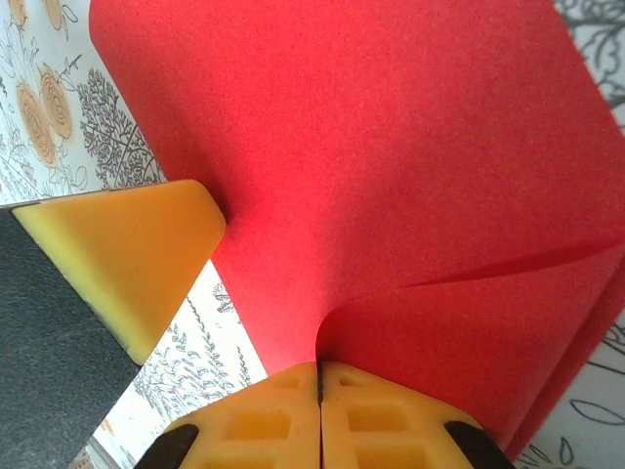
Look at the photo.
Relative to the camera, the point at [138, 263] sits at a depth of 0.075 meters.
Seen from the camera, the point at [371, 83] lies at a depth of 0.059 meters.
The distance from the camera to the point at [196, 211] is 0.089 meters.
The image puts the point at [498, 380] at a depth of 0.061 meters.
The distance separating the point at [498, 380] and the point at [371, 83] is roughly 0.051 meters.
In camera coordinates, the point at [322, 125] has a depth of 0.068 meters.
The point at [213, 51] has a depth from the camera of 0.080 meters.
